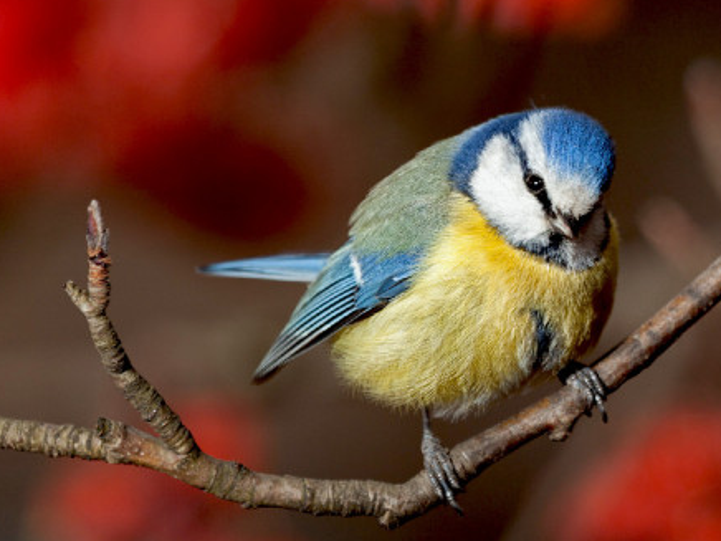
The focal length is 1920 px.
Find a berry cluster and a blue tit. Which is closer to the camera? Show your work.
Berry cluster: pixel (703, 500), depth ≈ 43.9 cm
Blue tit: pixel (465, 273), depth ≈ 36.0 cm
Compare the depths: 36.0 < 43.9
Closer to the camera: blue tit
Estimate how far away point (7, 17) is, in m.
0.423
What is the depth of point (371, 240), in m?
0.379
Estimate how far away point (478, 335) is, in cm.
35.7
